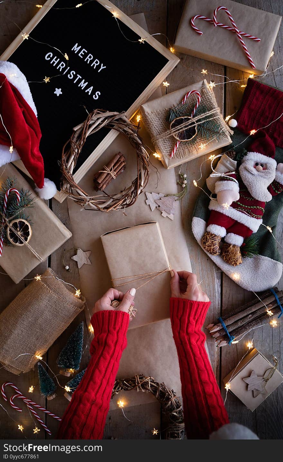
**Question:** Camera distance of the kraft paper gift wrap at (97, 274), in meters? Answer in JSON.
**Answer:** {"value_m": 1.119}

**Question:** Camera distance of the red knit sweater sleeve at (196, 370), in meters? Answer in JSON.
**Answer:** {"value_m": 1.007}

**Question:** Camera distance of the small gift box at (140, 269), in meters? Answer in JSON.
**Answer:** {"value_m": 1.072}

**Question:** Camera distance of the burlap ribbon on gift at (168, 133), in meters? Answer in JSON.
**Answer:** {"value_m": 1.066}

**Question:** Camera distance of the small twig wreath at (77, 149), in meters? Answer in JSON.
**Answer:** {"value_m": 1.025}

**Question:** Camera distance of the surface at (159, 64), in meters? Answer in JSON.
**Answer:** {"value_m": 1.082}

